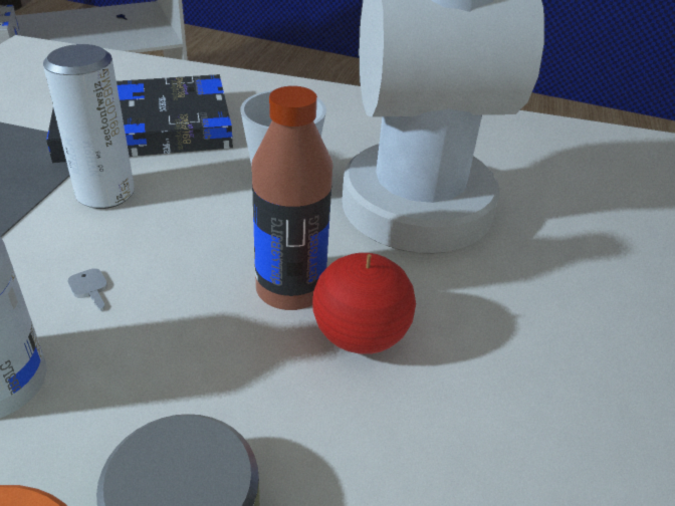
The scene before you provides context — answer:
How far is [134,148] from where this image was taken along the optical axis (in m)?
0.634

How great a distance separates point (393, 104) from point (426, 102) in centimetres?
2.4

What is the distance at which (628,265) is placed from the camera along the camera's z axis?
0.552m

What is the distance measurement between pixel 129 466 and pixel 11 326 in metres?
0.113

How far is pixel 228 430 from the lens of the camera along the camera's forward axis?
1.190 feet

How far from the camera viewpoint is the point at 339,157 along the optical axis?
661mm

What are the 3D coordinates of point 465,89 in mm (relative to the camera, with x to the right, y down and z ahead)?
(92, -117, 472)

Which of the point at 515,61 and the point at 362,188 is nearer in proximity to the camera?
the point at 515,61

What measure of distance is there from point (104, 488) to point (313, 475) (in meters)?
0.119

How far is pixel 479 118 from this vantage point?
51.7 centimetres

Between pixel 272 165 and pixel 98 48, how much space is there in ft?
0.695

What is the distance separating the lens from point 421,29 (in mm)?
448

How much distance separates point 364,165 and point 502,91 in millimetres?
149

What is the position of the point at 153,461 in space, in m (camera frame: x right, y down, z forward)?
(-0.099, 0.112, 0.344)

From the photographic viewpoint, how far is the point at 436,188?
0.537 metres

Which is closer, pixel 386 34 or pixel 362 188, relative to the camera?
pixel 386 34

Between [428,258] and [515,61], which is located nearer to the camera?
[515,61]

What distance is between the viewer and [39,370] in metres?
0.415

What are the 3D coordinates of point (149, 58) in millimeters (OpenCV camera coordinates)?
(-242, -250, 824)

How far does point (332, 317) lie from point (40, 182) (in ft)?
1.125

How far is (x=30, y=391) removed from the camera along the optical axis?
1.339 ft
